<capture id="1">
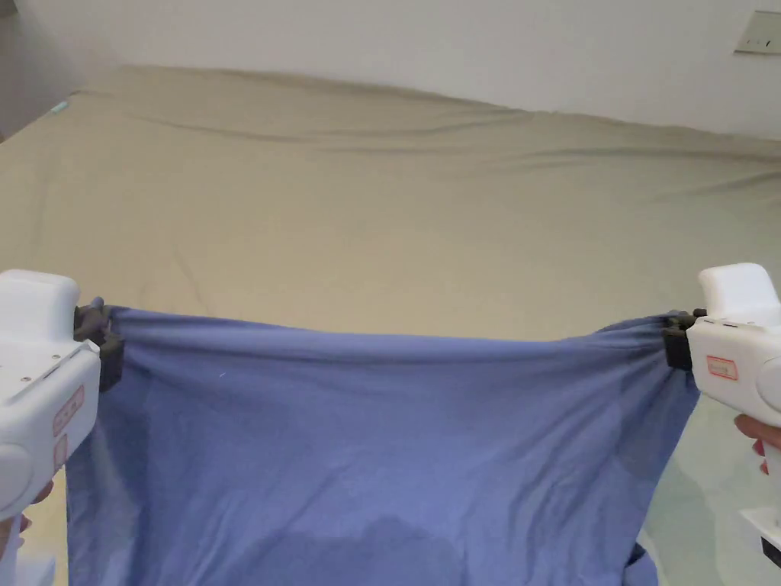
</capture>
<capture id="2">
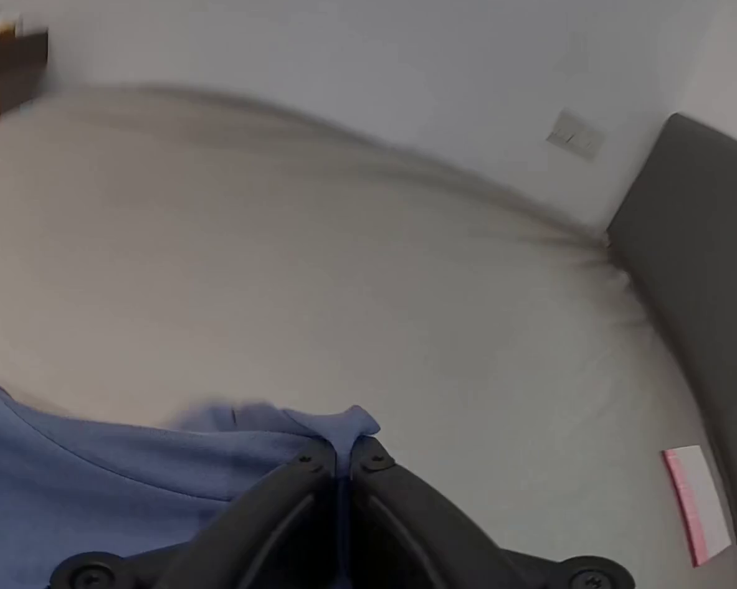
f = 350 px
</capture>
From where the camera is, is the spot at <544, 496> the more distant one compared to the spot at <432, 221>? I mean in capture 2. no
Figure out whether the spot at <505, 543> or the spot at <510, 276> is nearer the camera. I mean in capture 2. Of the spot at <510, 276> and the spot at <505, 543>, the one in front from the camera's view is the spot at <505, 543>.
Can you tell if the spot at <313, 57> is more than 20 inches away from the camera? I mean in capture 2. yes
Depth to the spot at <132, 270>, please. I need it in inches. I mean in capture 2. The spot at <132, 270> has a depth from the camera of 15.4 inches.
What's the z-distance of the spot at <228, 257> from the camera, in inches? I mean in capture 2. Measured from the camera, the spot at <228, 257> is 18.2 inches away.
